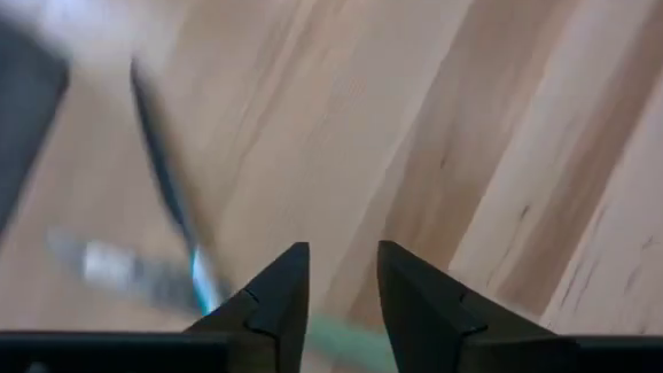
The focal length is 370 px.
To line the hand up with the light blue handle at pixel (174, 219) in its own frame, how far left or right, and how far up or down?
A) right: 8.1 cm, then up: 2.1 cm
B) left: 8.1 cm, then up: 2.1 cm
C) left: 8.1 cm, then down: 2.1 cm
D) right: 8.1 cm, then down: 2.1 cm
C)
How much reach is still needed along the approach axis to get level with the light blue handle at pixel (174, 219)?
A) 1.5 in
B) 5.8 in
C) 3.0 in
C)
